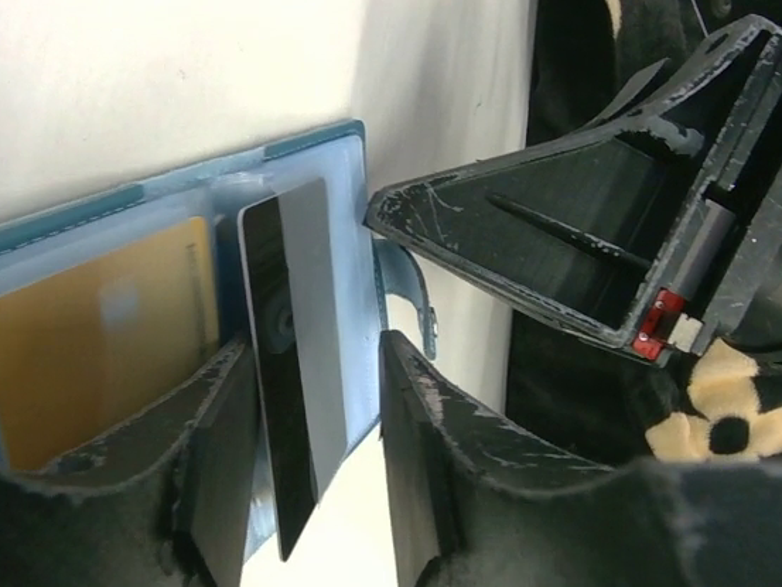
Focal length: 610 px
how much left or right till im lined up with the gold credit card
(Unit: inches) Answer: 1.4 inches left.
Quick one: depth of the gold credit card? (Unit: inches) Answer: ~4.1 inches.
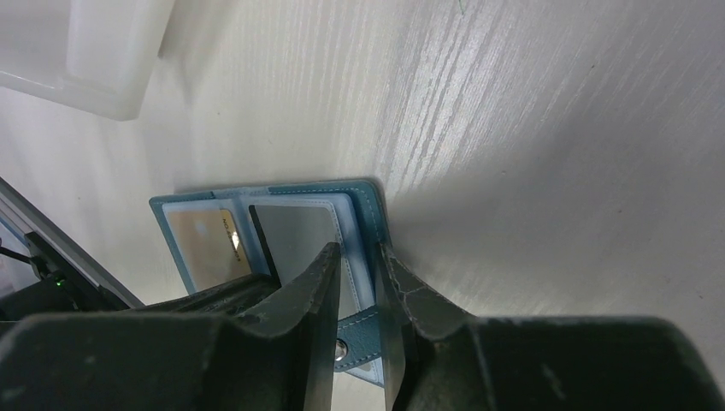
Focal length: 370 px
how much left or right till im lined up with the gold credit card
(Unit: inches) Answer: 3.4 inches left.
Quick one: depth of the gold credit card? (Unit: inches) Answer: ~8.1 inches.
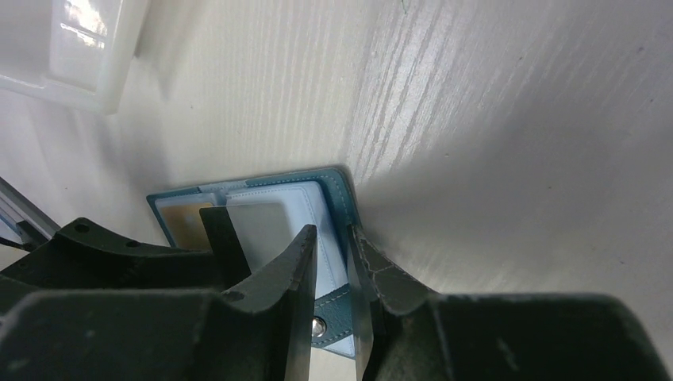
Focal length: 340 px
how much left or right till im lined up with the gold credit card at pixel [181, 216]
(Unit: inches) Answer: 3.8 inches left.
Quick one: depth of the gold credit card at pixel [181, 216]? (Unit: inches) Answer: ~8.6 inches.
